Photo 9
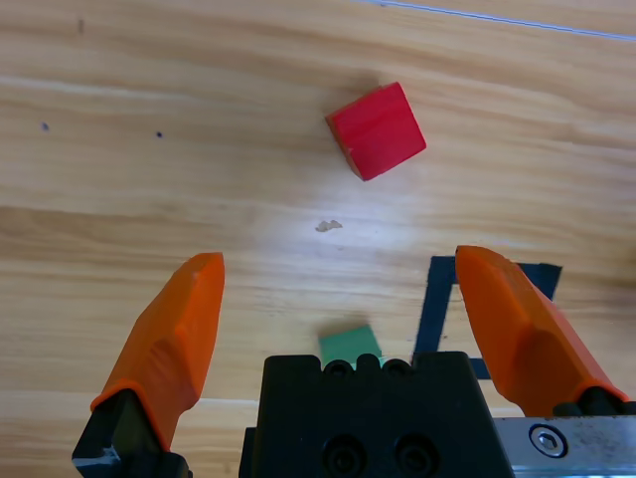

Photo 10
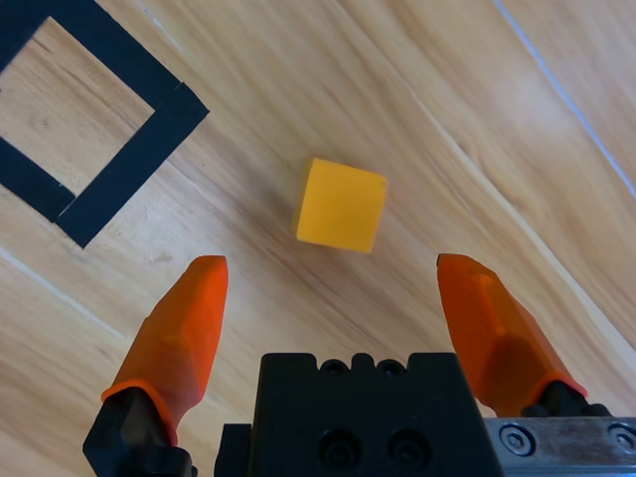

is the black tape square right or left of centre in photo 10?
left
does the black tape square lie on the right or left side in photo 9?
right
